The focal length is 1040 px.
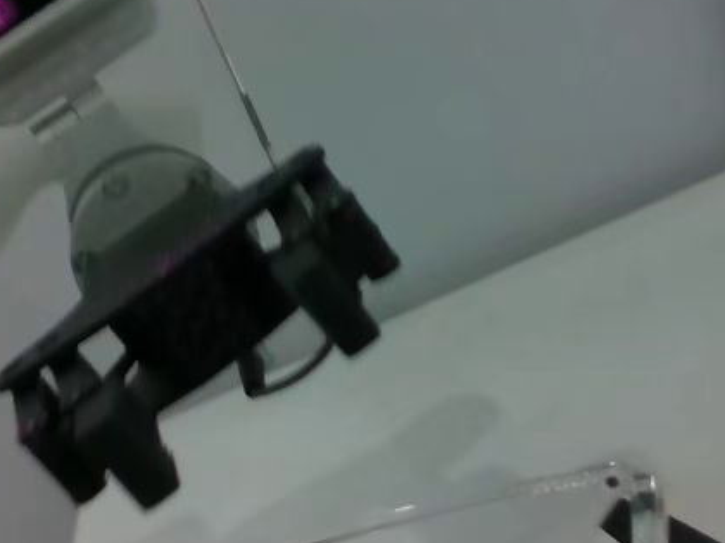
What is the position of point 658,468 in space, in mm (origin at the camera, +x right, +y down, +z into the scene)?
(150, 100, 537)

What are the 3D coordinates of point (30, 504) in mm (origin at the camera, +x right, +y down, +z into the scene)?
(-250, 176, 794)

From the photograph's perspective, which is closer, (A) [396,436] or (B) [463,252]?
(A) [396,436]

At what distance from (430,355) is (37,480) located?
0.314 m

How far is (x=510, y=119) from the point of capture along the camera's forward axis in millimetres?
758

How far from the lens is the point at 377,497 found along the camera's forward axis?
60.5 centimetres

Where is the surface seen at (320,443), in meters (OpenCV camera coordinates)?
(-0.027, 0.111, 0.673)

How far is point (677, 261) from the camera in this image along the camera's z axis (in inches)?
27.90

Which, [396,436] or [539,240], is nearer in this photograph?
[396,436]

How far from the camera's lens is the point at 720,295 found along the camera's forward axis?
0.652 metres

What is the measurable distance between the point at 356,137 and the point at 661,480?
1.080 feet

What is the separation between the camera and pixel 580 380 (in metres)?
0.630

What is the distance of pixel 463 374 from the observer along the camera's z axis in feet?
2.239

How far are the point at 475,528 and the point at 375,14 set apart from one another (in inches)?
13.90

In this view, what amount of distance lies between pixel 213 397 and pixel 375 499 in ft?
0.744

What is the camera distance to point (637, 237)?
2.502ft

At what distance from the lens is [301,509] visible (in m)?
0.621

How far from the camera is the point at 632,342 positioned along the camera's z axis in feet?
2.113

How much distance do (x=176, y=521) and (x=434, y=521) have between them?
0.180 meters

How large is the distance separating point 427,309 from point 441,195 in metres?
0.086
